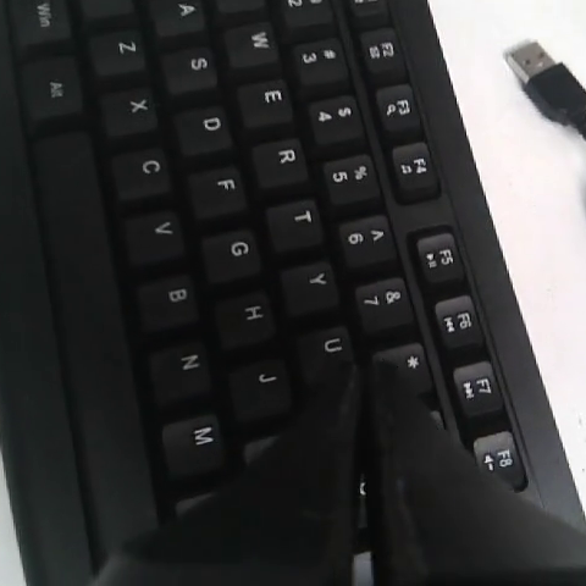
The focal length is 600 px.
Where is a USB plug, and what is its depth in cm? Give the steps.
Pixel: (551, 86)
Edges: (535, 105), (573, 76)
Apparent span = √((573 - 535)² + (105 - 76)²) = 48 px
Actual span ≈ 1.6 cm
Distance from the camera = focal length · actual span / apparent span = 600 · 1.6 / 48 = 20.0 cm
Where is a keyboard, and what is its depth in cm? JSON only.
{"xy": [228, 198], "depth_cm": 17.0}
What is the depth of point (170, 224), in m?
0.167
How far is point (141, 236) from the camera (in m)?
0.166
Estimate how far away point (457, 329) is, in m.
0.167
